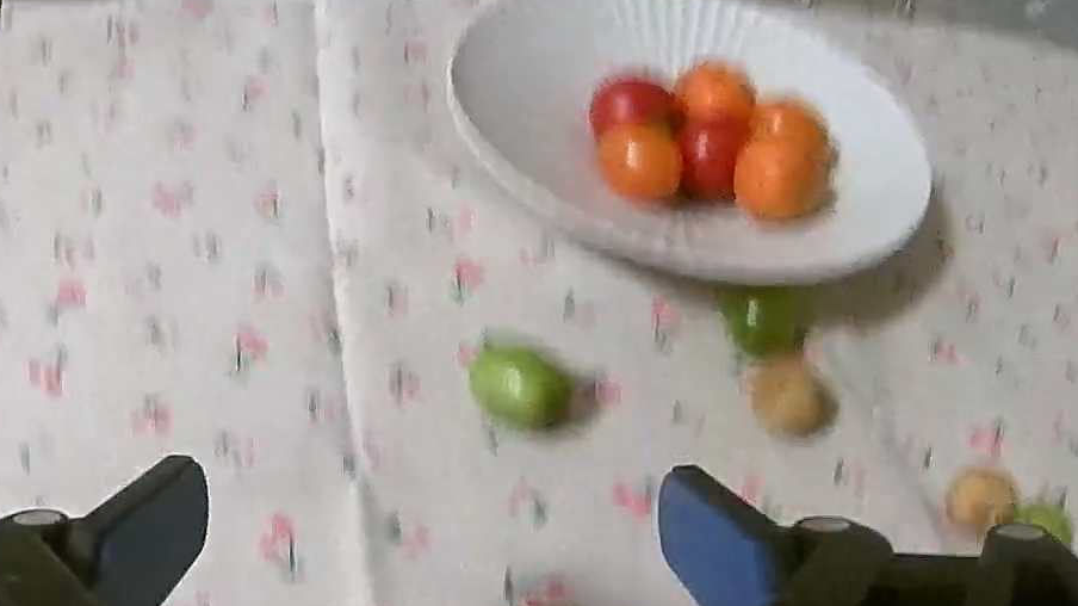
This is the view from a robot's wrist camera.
Is the green fruit @ (516, 383)'s width under 1.4 centimeters?
Nope
Which of the white ribbed shallow plate and the green fruit @ (516, 383) is at the front, depth-wise?
The green fruit
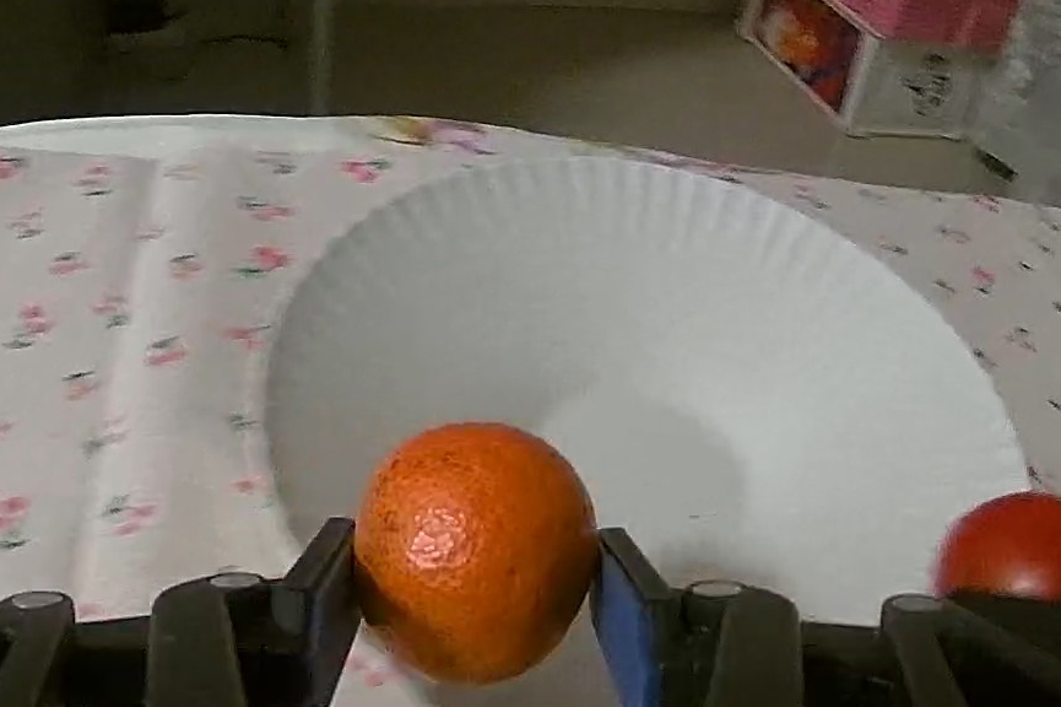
Is the orange @ (478, 533)'s width under 7 centimeters?
Yep
Which of the orange @ (478, 533) and the white ribbed plate is at the front, depth-wise?
The orange
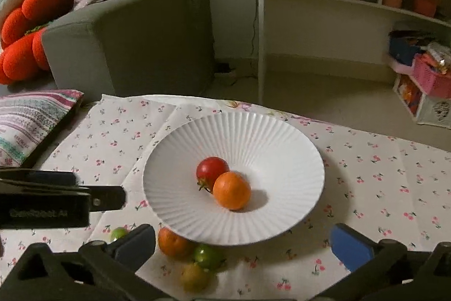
Is the round white ribbed paper plate's width under 12 centimeters?
Nope
